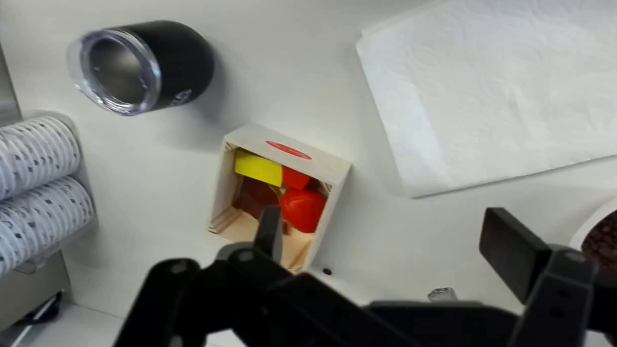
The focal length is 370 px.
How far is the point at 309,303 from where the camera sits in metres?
0.086

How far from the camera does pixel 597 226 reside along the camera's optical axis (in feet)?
1.165

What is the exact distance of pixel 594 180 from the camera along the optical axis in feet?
1.155

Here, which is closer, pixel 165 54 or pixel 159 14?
pixel 165 54

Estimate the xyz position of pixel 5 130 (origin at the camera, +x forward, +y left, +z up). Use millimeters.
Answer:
(484, 391, 55)

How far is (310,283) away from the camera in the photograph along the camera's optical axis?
93 mm

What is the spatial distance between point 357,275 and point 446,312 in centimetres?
40.6

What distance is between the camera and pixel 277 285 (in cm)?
9.4

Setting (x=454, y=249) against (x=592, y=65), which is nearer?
(x=592, y=65)

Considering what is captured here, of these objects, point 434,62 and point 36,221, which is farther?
point 36,221

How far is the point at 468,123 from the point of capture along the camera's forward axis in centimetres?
36.5

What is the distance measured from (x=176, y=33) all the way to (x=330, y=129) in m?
0.186

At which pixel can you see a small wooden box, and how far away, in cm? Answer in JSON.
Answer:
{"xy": [333, 167], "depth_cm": 40.2}

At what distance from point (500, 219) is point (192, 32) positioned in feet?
1.192

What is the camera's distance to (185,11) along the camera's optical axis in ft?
1.397

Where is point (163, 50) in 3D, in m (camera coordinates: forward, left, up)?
(0.345, 0.133, 0.113)

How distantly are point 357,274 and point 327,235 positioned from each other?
6.6cm

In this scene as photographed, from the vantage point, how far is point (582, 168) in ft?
1.154
